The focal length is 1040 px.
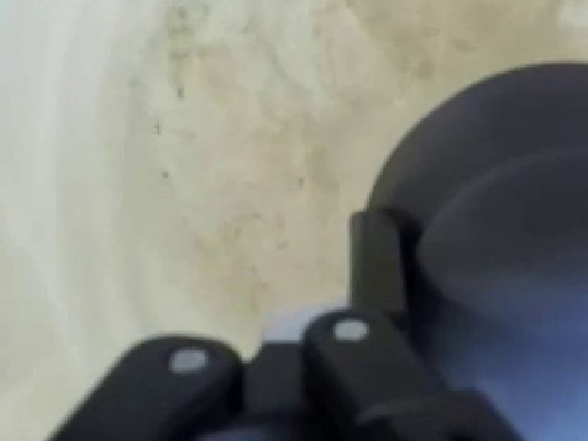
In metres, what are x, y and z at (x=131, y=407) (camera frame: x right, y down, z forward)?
(-0.017, 0.019, 0.111)

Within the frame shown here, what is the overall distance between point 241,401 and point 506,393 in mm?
47

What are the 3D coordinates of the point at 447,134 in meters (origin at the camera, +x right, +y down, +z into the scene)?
(0.025, -0.014, 0.167)

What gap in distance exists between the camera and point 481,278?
0.494 feet

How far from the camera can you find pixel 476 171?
0.525ft

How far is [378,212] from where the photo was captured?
0.162 m

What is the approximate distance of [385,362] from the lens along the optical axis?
0.119m

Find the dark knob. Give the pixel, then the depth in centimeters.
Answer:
(587, 316), 14.7 centimeters

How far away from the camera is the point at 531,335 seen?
0.148 meters

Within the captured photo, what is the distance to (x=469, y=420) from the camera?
9.9 cm

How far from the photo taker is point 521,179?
154 mm

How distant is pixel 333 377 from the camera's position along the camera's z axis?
0.379ft
